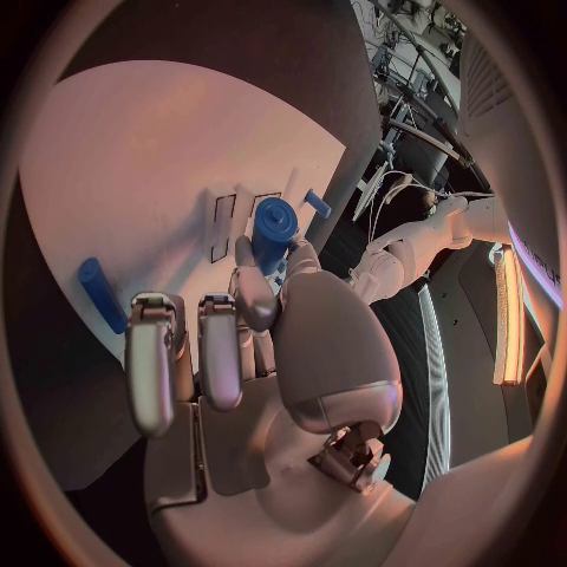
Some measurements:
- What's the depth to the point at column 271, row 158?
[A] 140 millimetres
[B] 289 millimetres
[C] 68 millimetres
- A
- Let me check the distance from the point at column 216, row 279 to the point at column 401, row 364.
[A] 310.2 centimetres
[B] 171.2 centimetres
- B
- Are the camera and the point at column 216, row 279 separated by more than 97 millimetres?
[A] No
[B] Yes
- B
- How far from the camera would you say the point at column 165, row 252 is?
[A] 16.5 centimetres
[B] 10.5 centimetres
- B
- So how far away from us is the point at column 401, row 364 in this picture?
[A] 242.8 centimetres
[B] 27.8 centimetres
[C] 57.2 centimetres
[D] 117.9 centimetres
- D
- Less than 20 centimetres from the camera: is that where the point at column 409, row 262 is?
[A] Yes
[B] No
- B
